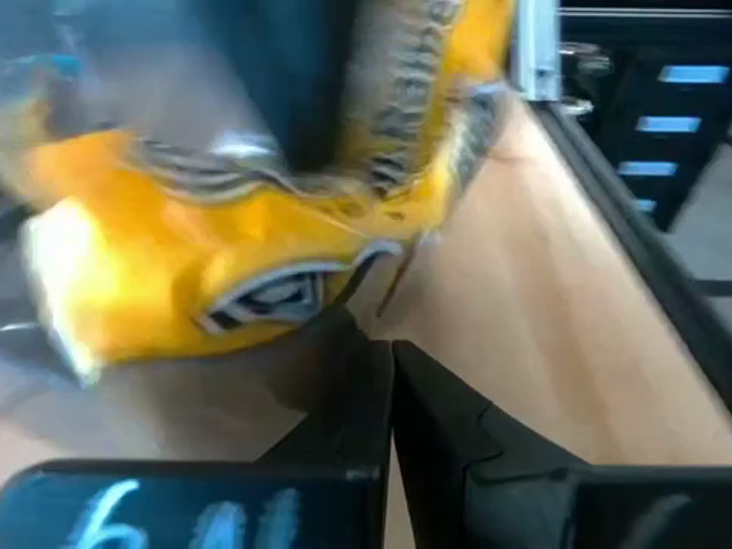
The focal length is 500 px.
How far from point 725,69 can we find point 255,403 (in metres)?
0.450

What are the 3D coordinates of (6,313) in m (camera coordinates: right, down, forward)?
(-0.125, 0.013, 0.166)

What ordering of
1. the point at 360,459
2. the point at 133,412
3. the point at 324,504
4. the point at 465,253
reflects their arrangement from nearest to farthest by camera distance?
the point at 324,504 < the point at 360,459 < the point at 133,412 < the point at 465,253

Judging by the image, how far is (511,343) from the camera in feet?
0.531

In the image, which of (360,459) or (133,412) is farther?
(133,412)

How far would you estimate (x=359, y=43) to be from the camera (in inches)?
3.17

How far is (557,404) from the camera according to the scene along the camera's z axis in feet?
0.477

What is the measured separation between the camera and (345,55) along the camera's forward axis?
80 mm

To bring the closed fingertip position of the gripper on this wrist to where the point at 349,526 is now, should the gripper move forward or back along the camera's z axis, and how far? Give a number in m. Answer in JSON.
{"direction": "back", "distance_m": 0.074}

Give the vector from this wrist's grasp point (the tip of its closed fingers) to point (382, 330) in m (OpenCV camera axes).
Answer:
(-0.001, -0.002, 0.054)

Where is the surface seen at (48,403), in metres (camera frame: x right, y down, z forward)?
(-0.095, 0.039, 0.143)

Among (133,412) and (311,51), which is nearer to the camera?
(311,51)

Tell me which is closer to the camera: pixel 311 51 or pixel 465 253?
pixel 311 51

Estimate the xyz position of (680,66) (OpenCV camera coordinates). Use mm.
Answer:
(247, -164, 394)

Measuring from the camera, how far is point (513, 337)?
0.163 m

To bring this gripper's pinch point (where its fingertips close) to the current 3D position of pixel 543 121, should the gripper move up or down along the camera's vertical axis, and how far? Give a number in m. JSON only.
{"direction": "up", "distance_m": 0.107}

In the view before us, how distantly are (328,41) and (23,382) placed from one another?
0.462ft

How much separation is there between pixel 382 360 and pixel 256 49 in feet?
0.191

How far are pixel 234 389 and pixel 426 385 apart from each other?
0.276 feet

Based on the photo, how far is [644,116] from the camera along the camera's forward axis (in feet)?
1.370

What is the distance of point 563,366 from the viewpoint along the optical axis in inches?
6.11

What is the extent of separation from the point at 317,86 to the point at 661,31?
408 mm

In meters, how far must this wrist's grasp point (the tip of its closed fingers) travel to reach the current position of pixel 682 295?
0.127

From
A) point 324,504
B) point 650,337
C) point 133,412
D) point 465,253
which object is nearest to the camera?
point 324,504

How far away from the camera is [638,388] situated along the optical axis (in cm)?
15.0

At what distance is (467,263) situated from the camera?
188mm
